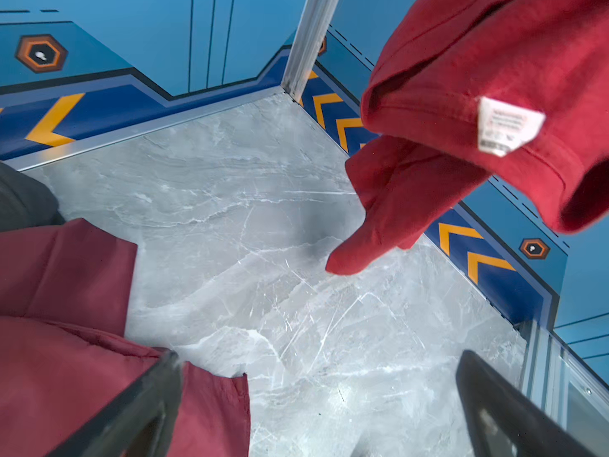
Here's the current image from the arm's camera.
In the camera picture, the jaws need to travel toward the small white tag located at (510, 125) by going up.
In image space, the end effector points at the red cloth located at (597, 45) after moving up.
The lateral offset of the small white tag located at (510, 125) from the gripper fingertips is 3.7 in to the right.
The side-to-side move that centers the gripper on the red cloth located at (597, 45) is 5.0 in to the right.
